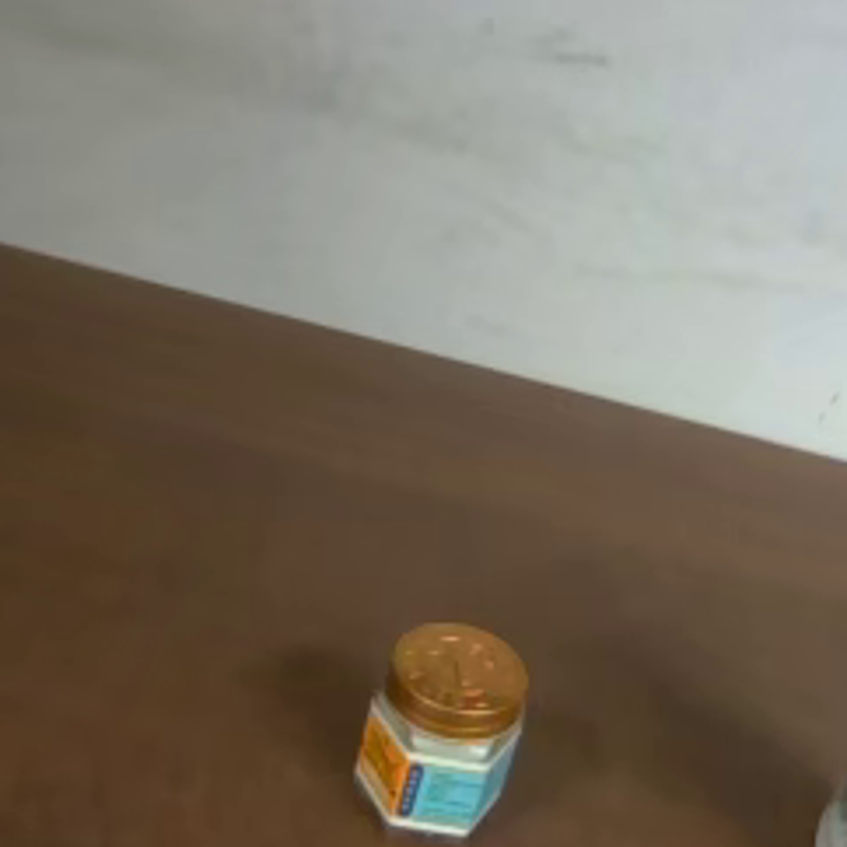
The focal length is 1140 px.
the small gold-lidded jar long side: 6 cm
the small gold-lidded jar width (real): 4 cm
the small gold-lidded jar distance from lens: 30 cm
